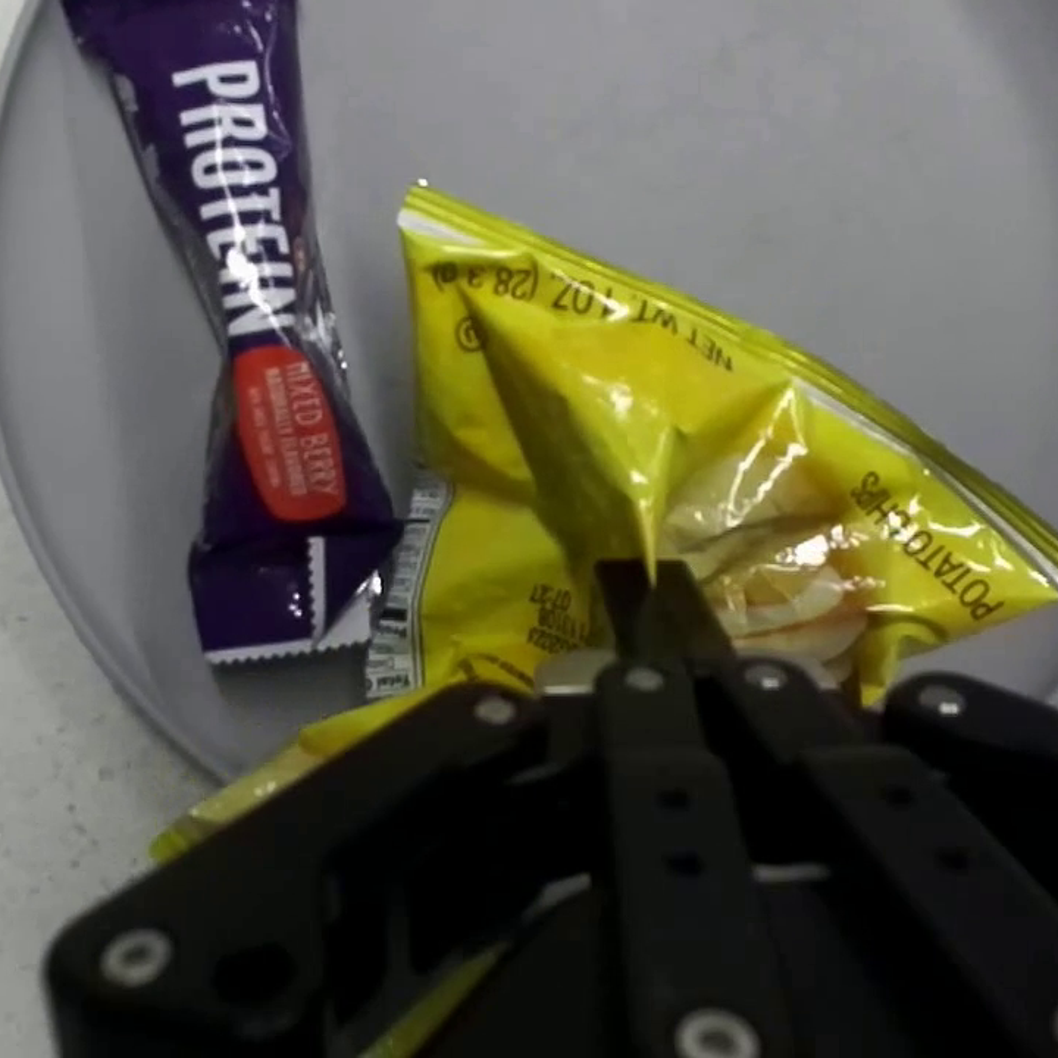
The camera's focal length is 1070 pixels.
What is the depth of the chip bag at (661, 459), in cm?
17.1
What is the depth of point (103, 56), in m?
0.222
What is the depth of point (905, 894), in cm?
8.2
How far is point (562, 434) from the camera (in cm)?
16.5
